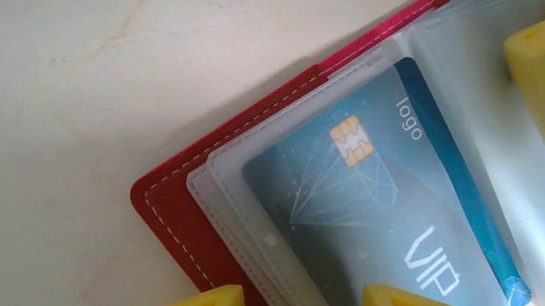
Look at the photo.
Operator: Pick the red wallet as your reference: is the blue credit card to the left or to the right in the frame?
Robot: right
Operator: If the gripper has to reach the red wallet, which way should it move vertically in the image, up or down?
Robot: up
